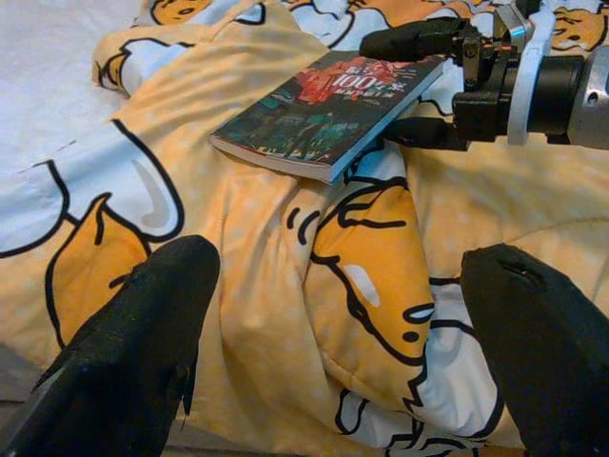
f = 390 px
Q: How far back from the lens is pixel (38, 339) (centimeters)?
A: 32 cm
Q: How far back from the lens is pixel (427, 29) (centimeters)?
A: 24 cm
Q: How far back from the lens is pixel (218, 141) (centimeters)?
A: 35 cm
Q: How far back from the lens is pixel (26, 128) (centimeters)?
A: 45 cm
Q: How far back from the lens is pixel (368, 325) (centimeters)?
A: 28 cm
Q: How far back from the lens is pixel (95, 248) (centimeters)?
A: 32 cm
